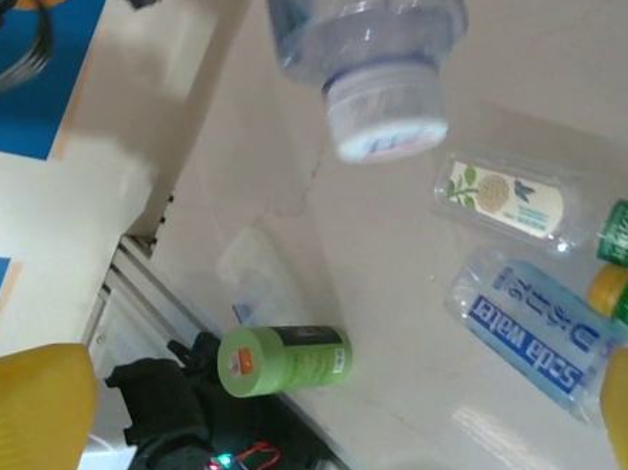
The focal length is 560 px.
Should the blue-label bottle at 536,323 be moved right in order to line up with the stationary gripper?
Options: No | Yes
Answer: No
If the leaf-label bottle at 507,195 had to go to where the blue-label bottle at 536,323 is, what would the move be in the camera's left/right, up/down and forward/back directions?
Options: 1.1 cm right, then 7.5 cm up, then 2.2 cm back | 1.1 cm right, then 7.5 cm down, then 2.2 cm back
Answer: 1.1 cm right, then 7.5 cm down, then 2.2 cm back
